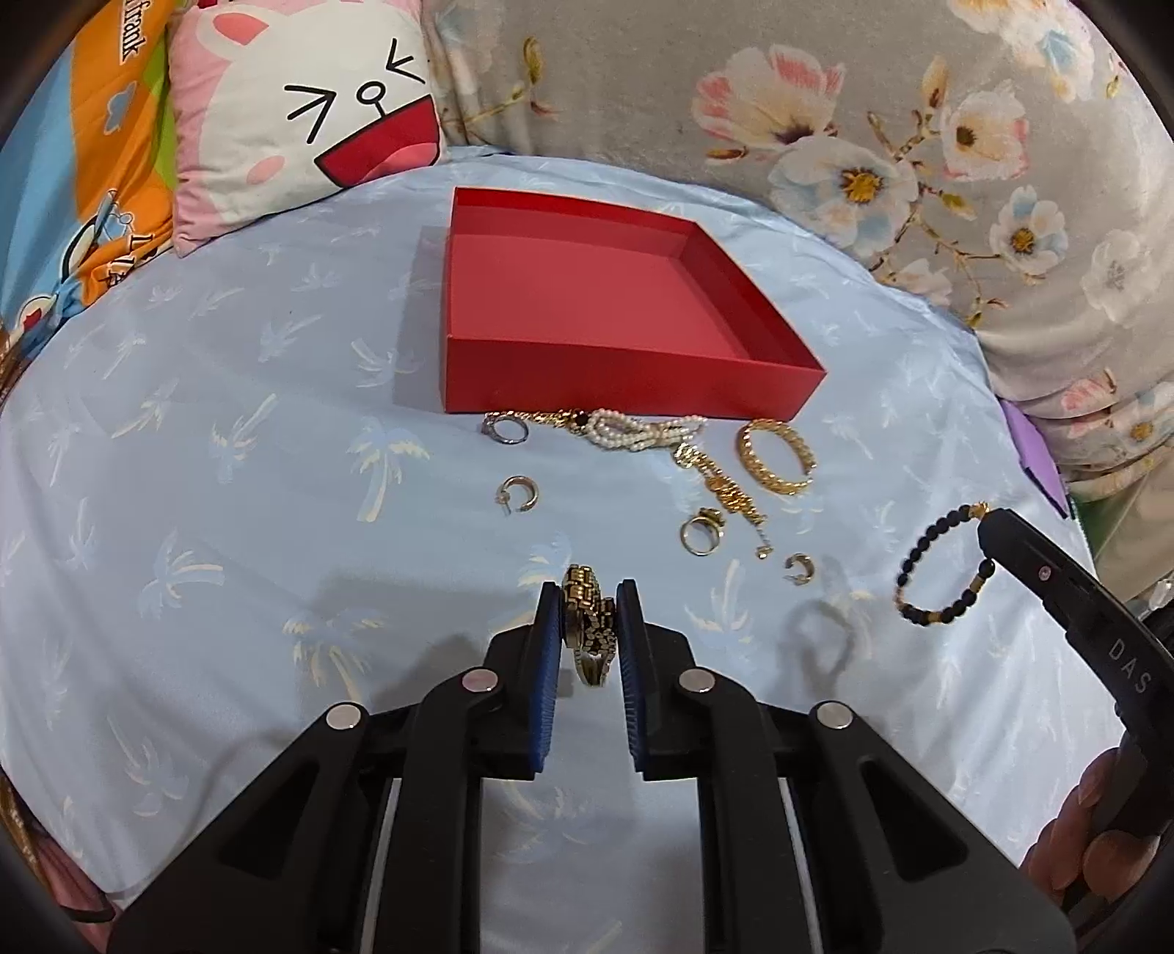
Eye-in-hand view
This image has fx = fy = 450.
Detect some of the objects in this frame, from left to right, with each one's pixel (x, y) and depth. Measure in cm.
- red box: [552, 302], 32.1 cm
- ring: [712, 519], 22.6 cm
- gold bangle: [746, 453], 26.7 cm

